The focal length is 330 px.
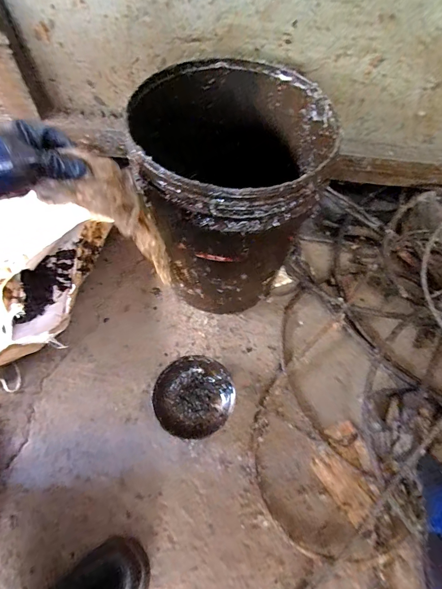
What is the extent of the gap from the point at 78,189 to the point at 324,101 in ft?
1.240

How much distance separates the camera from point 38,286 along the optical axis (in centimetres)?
72.6

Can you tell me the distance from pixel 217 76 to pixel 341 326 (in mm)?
529

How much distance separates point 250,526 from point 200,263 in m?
0.441

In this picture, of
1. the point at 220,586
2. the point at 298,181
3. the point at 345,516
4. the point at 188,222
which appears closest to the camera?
the point at 298,181

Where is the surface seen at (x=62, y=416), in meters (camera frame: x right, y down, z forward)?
(-0.300, 0.230, 0.613)

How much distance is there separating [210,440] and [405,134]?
793 millimetres

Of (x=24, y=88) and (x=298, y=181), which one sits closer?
(x=298, y=181)

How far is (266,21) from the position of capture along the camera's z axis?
58.1 cm

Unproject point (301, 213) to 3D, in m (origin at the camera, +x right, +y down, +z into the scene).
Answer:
(0.112, -0.113, 0.453)

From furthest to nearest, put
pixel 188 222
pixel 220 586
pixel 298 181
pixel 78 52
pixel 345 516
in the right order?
pixel 78 52 > pixel 345 516 > pixel 220 586 > pixel 188 222 > pixel 298 181

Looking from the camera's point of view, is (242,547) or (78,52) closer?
(242,547)

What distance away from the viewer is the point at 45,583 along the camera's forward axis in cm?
49.3

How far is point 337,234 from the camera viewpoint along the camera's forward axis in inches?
33.35

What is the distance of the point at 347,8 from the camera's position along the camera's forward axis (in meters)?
0.554

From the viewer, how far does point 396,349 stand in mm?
701

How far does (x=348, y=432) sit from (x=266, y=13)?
77.3 cm

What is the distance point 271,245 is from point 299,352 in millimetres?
272

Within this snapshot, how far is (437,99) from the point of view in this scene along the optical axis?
0.683 metres

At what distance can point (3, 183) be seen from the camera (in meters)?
0.351

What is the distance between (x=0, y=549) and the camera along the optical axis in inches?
20.28

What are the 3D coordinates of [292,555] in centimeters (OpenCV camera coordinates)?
(11.4, 41.5, 51.8)

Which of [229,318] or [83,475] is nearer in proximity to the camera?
[83,475]
